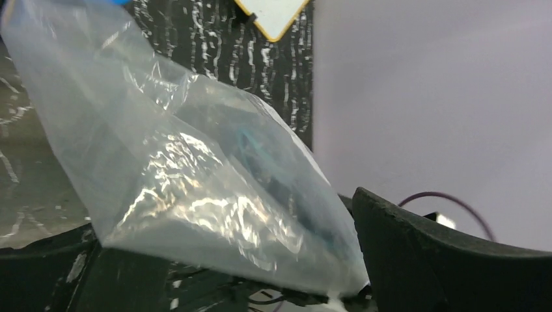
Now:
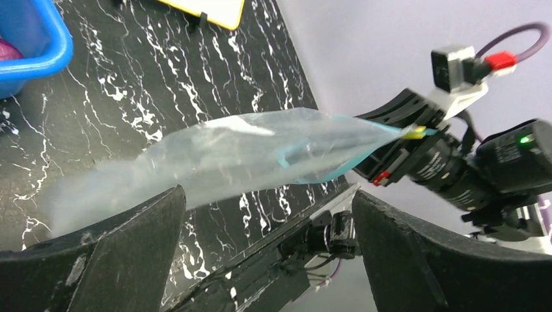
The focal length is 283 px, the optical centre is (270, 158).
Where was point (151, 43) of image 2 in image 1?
[195, 19]
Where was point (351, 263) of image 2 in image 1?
[290, 307]
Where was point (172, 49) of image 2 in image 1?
[211, 34]
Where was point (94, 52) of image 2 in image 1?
[138, 2]
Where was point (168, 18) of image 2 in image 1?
[220, 3]
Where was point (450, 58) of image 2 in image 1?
moved
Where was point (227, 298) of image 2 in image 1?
[166, 308]
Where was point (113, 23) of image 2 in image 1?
out of view
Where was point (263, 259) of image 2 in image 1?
[215, 277]
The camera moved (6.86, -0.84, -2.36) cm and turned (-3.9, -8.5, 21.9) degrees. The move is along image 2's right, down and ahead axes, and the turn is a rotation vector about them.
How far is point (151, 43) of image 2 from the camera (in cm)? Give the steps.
Same point in image 1: (195, 19)
Lens distortion: small
With the camera's turn undone = (195, 19) rotated by (3.9, 8.5, -21.9) degrees = (187, 31)
Shift in x = 187 - 151 = 36 px
Pixels from centre = 187 - 270 = -83 px
Depth = (focal length * move right - pixels from centre * move ahead) / shift = (283 * 6.86 - (-83) * (-2.36)) / 36 = (1941.38 - 195.88) / 36 = 1745.5 / 36 = 48.5 cm
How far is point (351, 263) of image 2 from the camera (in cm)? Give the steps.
Same point in image 1: (290, 307)
Lens distortion: small
With the camera's turn undone = (290, 307) rotated by (3.9, 8.5, -21.9) degrees = (382, 262)
Shift in x = 382 - 351 = 31 px
Pixels from centre = 382 - 270 = 112 px
Depth = (focal length * move right - pixels from centre * move ahead) / shift = (283 * 6.86 - 112 * (-2.36)) / 31 = (1941.38 - (-264.32)) / 31 = 2205.7 / 31 = 71.2 cm
